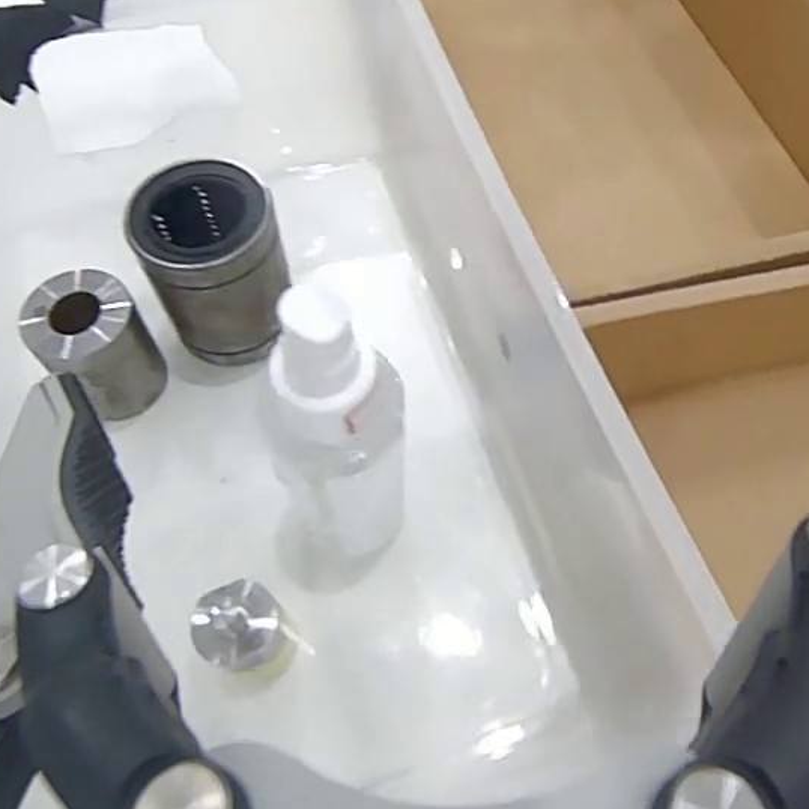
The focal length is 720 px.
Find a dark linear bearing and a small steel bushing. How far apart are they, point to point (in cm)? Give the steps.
Dark linear bearing: pixel (209, 257), depth: about 24.3 cm
Small steel bushing: pixel (90, 345), depth: about 24.5 cm
Gap across the image: about 5.1 cm
Depth gap = 24.5 - 24.3 = 0.2 cm
Straight-line distance = sqrt(gap across the image^2 + depth gap^2) = sqrt(5.1^2 + 0.2^2) = 5.1 cm
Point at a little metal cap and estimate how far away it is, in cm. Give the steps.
Position in the image: (241, 621)
Edge pixels: (224, 585), (252, 669)
Apparent span = sqrt((252 - 224)^2 + (669 - 585)^2) = 89 px
Actual span: about 2.6 cm
Distance from the camera = focal length * actual span / apparent span = 720 * 2.6 / 89 = 21.0 cm
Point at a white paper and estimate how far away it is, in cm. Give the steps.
Position in the image: (122, 81)
Edge pixels: (43, 110), (214, 53)
Apparent span = sqrt((214 - 43)^2 + (110 - 53)^2) = 180 px
Actual span: about 7.1 cm
Distance from the camera = focal length * actual span / apparent span = 720 * 7.1 / 180 = 28.4 cm
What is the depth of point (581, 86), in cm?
40.4
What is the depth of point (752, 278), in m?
0.262
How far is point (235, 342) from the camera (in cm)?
28.2
